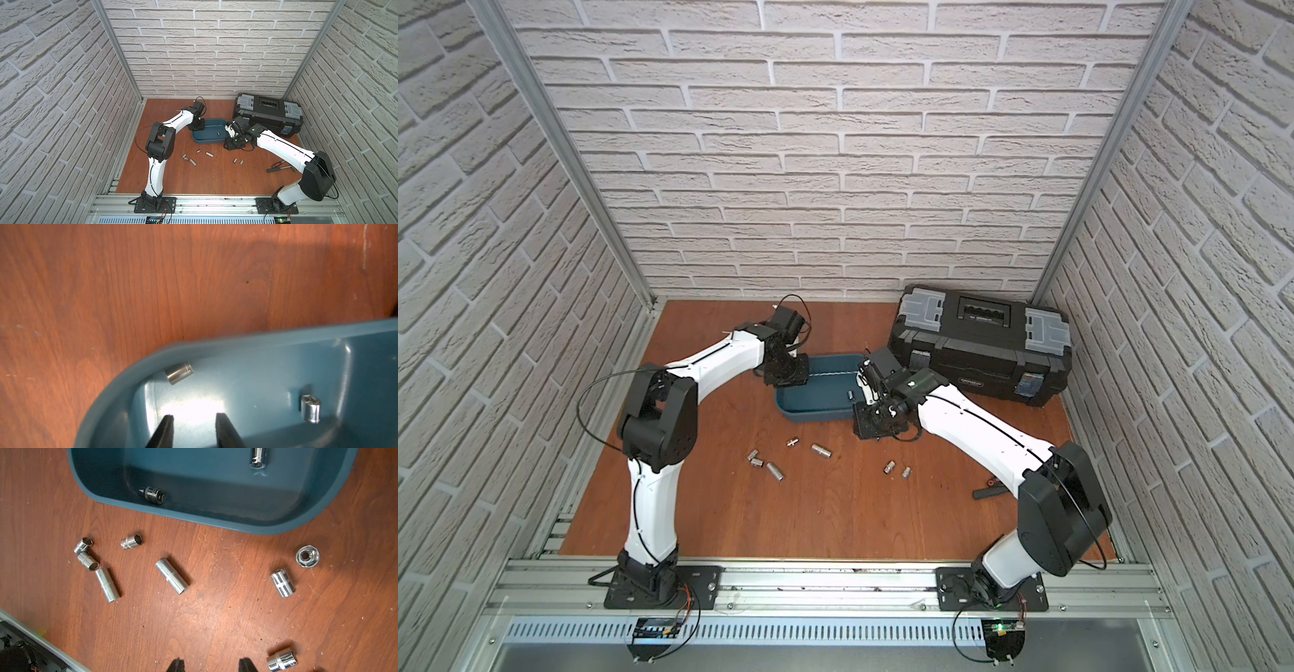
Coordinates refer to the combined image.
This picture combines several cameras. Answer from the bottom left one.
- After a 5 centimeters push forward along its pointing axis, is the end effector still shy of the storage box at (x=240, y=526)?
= yes
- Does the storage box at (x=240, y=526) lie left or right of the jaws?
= right
